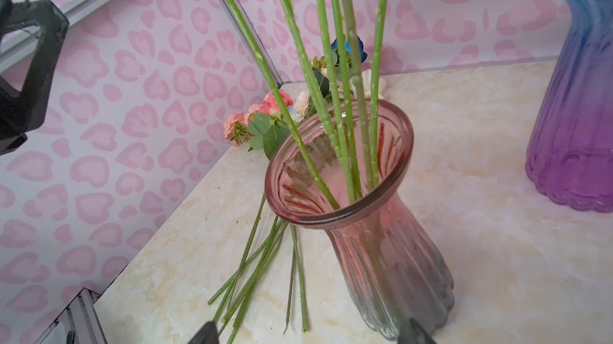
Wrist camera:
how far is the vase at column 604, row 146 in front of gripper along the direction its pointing roughly 14.8 cm
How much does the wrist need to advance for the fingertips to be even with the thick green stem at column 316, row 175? roughly 12.1 cm
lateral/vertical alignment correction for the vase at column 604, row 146 right 24.8 cm / up 0.9 cm
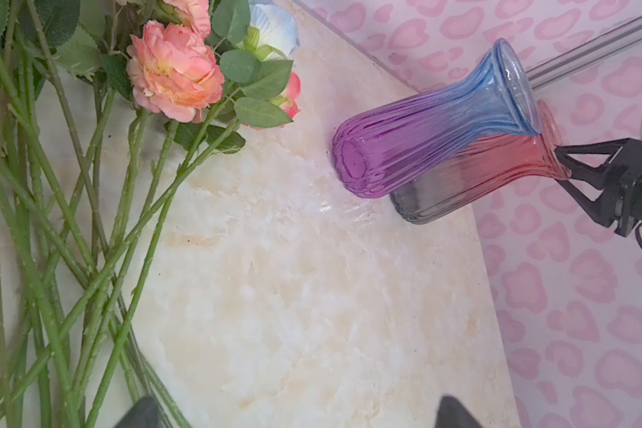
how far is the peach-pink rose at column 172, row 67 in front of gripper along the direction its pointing roughly 23.6 cm
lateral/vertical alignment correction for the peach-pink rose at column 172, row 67 left 8.5 cm / up 3.2 cm
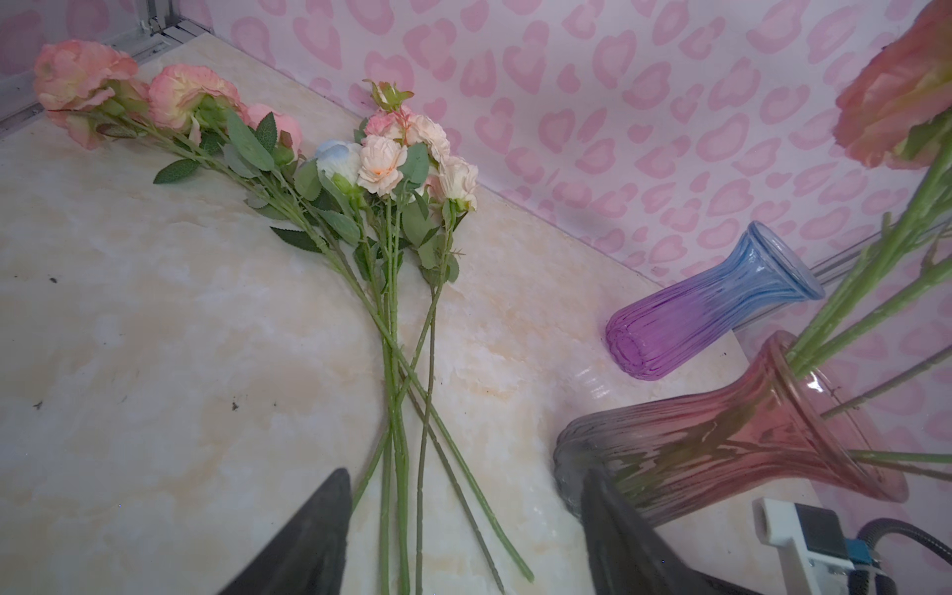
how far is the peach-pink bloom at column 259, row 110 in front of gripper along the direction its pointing roughly 32.7 cm
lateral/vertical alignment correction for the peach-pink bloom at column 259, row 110 left 20.4 cm / up 9.5 cm
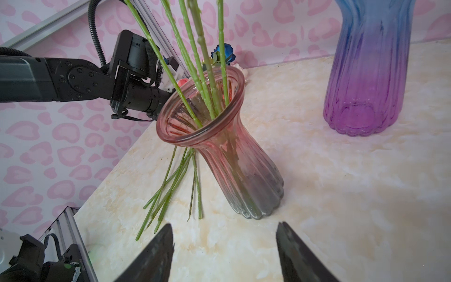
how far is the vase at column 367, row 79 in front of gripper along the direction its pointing roughly 15.7 cm
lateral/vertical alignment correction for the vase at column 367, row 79 right 19.3 cm / up 6.2 cm
